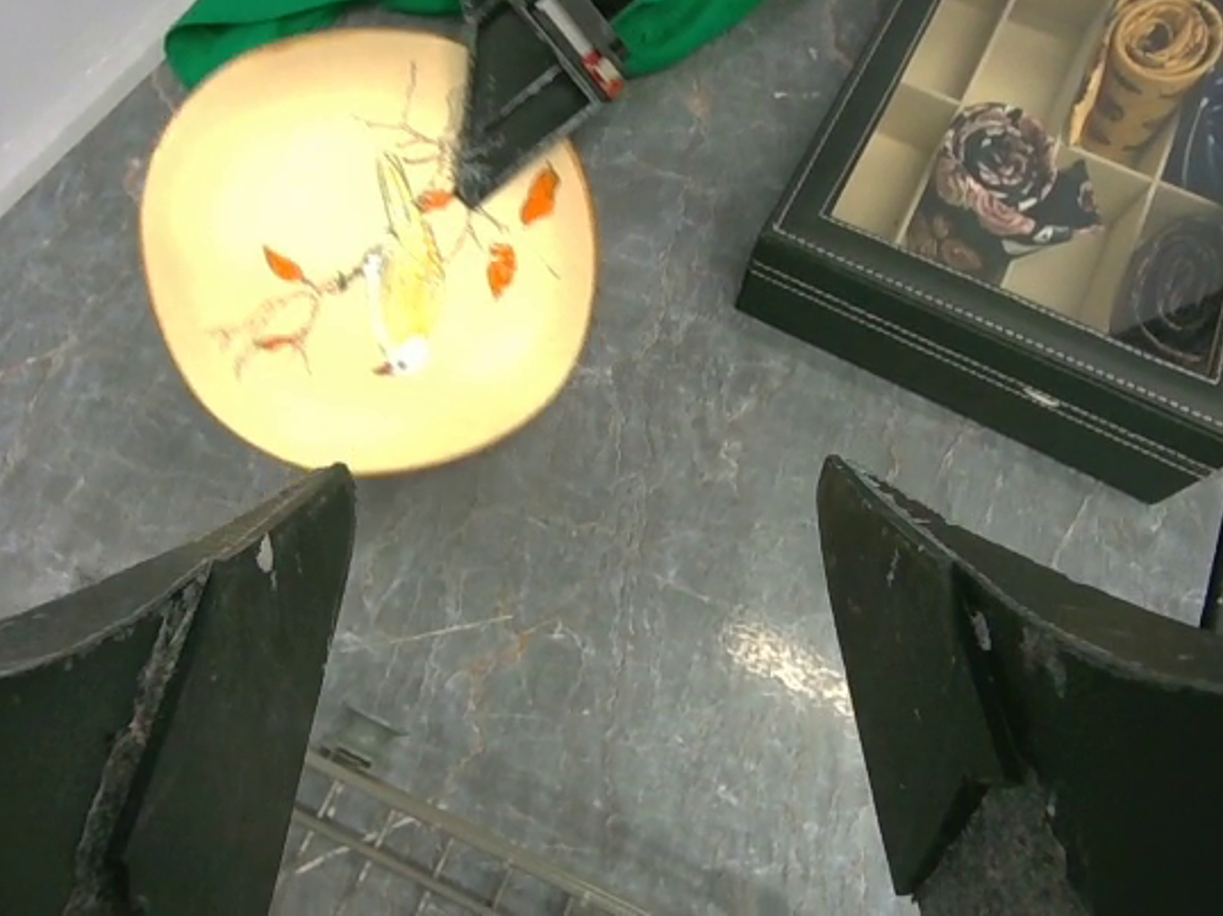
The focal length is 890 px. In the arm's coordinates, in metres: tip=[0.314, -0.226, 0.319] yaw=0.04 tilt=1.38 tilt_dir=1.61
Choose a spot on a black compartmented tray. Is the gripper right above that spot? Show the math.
Black compartmented tray: at (1033, 221)
Where the gripper would land: (611, 724)
Error right in the image: about 0.228 m
Error up in the image: about 0.237 m
Image right, in the arm's axes = (cos(yaw), sin(yaw)) = (cos(0.04), sin(0.04)) = (0.999, 0.040)
Image up, in the arm's axes = (-sin(yaw), cos(yaw)) = (-0.040, 0.999)
Move = error right * image right + error up * image up = 0.228 * (0.999, 0.040) + 0.237 * (-0.040, 0.999) = (0.218, 0.246) m
Target = tip + move = (0.314, -0.226) + (0.218, 0.246) = (0.532, 0.020) m
Distance to move = sqrt(0.218^2 + 0.246^2) = 0.329 m
Lined up (within 0.02 m)? 0.329 >= 0.02, so no
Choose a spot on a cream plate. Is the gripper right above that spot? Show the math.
Cream plate: at (378, 326)
Where the gripper would land: (611, 724)
Error right in the image: about -0.106 m
Error up in the image: about 0.168 m
Image right, in the arm's axes = (cos(yaw), sin(yaw)) = (cos(0.04), sin(0.04)) = (0.999, 0.040)
Image up, in the arm's axes = (-sin(yaw), cos(yaw)) = (-0.040, 0.999)
Move = error right * image right + error up * image up = -0.106 * (0.999, 0.040) + 0.168 * (-0.040, 0.999) = (-0.113, 0.164) m
Target = tip + move = (0.314, -0.226) + (-0.113, 0.164) = (0.201, -0.062) m
Distance to move = sqrt((-0.113)^2 + 0.164^2) = 0.199 m
Lined up (within 0.02 m)? 0.199 >= 0.02, so no
